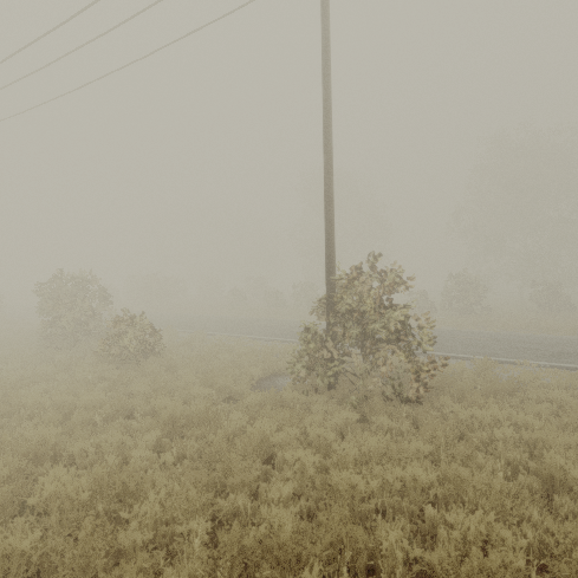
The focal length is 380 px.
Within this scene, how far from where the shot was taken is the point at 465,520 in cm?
419

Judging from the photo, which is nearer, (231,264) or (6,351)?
(6,351)

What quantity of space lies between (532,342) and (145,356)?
1552cm

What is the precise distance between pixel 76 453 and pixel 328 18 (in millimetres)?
10809

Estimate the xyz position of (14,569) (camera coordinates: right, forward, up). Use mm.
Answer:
(-2773, 4101, -2863)

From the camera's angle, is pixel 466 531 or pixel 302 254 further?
pixel 302 254

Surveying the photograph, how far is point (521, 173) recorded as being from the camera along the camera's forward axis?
34.6m

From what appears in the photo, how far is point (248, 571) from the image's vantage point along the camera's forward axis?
4.03 metres

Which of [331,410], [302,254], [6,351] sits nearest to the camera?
[331,410]

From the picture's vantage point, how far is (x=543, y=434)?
20.0ft

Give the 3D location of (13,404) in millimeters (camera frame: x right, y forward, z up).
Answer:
(-6271, 9247, -2670)

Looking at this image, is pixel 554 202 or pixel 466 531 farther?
pixel 554 202

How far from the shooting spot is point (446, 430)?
662cm

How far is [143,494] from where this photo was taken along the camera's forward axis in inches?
209

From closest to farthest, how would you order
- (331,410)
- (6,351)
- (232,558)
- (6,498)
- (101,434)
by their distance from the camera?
1. (232,558)
2. (6,498)
3. (101,434)
4. (331,410)
5. (6,351)

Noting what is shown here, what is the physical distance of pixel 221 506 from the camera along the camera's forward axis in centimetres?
525

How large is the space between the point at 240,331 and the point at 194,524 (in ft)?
53.8

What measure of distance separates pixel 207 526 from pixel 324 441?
100 inches

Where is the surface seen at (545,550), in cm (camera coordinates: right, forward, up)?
(278, 386, -282)

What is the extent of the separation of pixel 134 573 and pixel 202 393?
229 inches

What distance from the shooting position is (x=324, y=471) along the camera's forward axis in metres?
6.06
